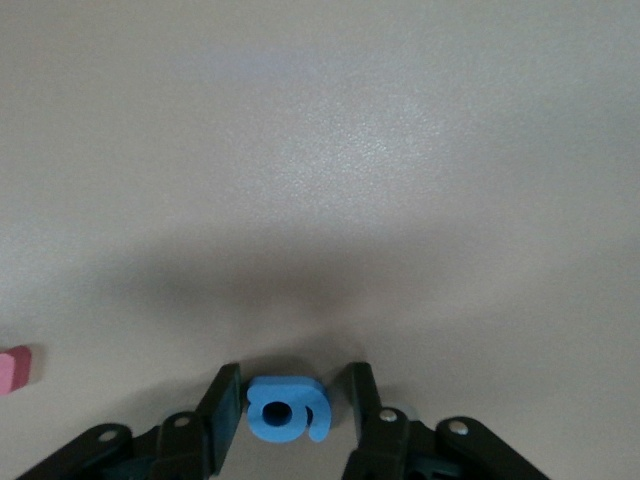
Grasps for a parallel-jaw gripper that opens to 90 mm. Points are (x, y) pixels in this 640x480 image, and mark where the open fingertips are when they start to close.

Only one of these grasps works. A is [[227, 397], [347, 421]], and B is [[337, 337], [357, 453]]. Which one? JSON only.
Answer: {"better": "A", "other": "slips"}

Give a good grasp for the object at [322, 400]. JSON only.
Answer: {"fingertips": [[289, 350], [290, 460]]}

